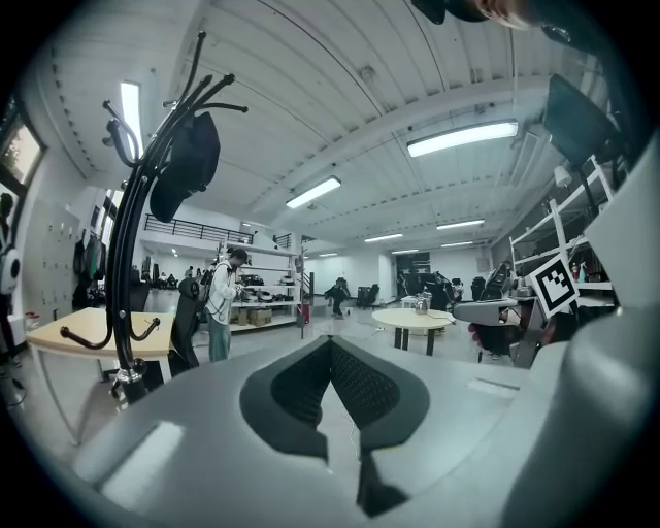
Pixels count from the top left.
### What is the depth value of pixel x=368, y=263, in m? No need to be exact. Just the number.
5.5

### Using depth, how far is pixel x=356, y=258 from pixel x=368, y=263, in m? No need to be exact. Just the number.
0.5

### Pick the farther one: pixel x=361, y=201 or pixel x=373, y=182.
pixel x=361, y=201

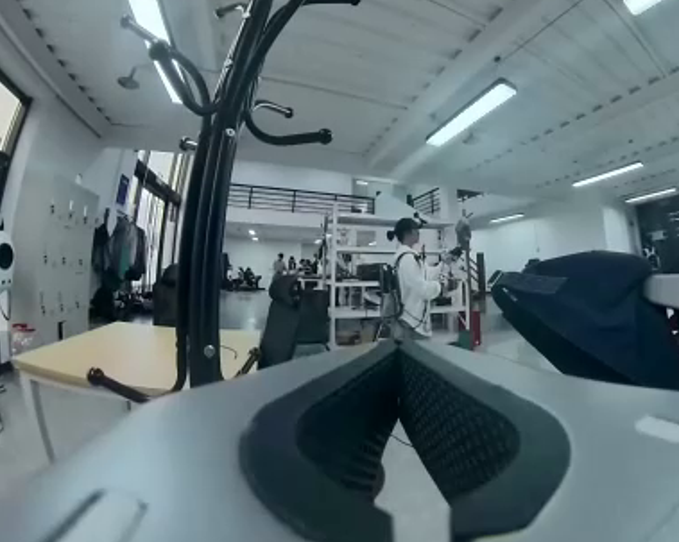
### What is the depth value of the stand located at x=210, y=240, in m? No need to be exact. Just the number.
0.3

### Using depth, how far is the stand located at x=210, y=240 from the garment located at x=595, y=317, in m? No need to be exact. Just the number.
0.4

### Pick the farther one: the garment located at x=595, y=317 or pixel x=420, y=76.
pixel x=420, y=76

